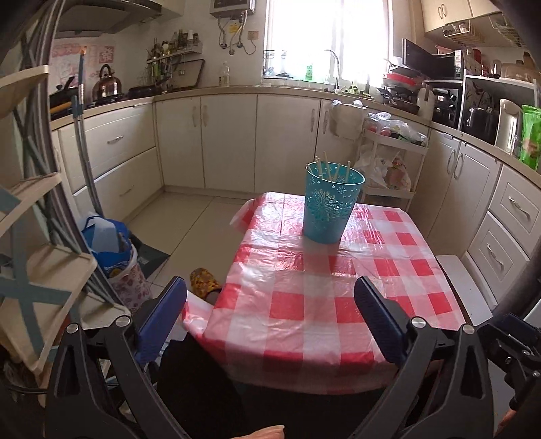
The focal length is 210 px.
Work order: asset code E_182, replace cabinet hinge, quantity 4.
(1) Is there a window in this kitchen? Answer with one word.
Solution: Yes
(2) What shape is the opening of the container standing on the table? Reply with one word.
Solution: Round
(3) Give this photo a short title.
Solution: Table in a Kitchen
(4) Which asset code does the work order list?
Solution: The work order lists asset code E_182.
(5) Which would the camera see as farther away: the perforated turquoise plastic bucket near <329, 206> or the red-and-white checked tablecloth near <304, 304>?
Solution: The perforated turquoise plastic bucket
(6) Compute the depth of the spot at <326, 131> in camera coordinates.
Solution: 1.127 m
